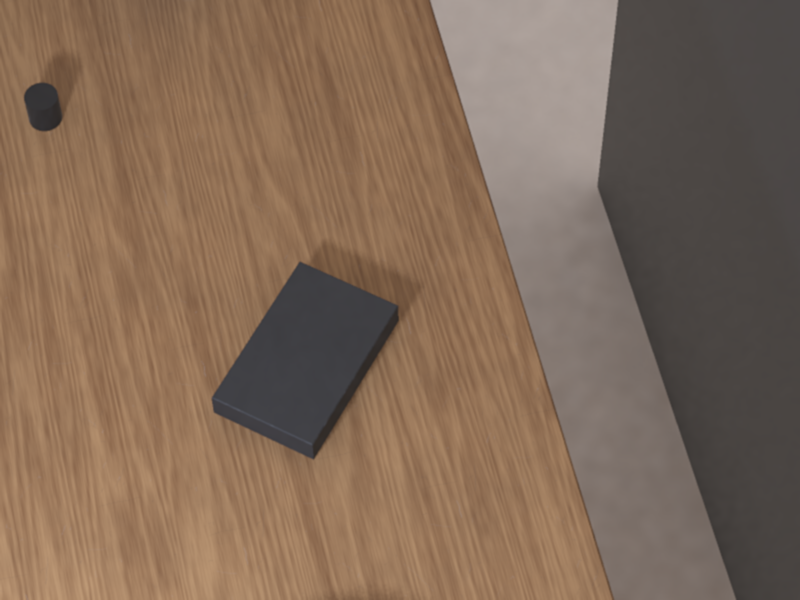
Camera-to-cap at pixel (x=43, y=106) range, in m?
2.01 m or so.
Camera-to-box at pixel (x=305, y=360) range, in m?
1.89 m or so.
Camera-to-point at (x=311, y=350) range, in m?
1.90 m or so.
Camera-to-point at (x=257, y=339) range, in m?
1.90 m or so.
